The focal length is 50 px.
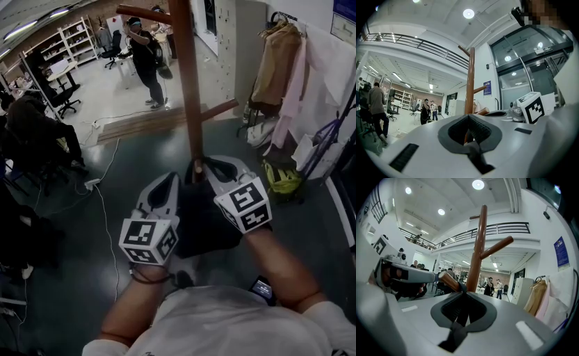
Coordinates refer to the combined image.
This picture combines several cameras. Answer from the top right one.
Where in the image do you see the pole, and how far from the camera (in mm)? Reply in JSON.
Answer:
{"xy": [470, 83], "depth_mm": 239}

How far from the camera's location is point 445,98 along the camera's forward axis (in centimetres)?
576.2

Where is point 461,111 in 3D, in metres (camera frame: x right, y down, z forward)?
(-0.302, 1.054, 2.267)

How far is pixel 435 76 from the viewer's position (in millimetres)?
2447

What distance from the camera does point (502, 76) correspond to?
1.639 m

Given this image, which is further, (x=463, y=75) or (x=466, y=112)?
(x=463, y=75)

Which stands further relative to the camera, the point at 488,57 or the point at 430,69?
the point at 488,57

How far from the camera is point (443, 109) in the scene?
5389 mm

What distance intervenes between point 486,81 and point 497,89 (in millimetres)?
475

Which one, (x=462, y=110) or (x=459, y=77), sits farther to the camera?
(x=462, y=110)

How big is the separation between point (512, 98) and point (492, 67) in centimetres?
115.0

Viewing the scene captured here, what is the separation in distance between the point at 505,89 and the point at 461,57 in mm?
2450

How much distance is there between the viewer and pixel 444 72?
5.425 ft

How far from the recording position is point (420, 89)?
14.065 feet

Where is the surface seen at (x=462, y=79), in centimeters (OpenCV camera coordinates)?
(-19.6, -37.2, 207.3)

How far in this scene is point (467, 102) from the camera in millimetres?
215

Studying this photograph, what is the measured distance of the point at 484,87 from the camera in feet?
0.927

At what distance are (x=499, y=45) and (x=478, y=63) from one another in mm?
1478
